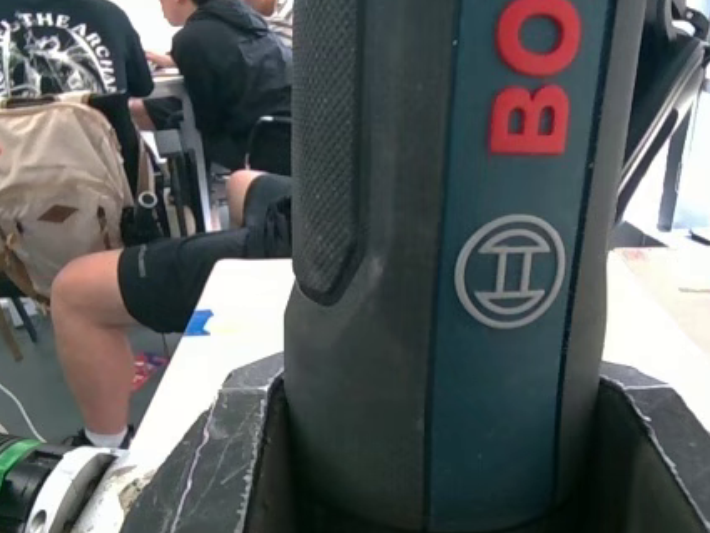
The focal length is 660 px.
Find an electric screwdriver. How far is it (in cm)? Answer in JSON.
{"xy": [468, 34], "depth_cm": 5.7}
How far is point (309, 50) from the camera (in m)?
0.064
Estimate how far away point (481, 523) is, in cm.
7.2
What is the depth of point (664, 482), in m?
0.064
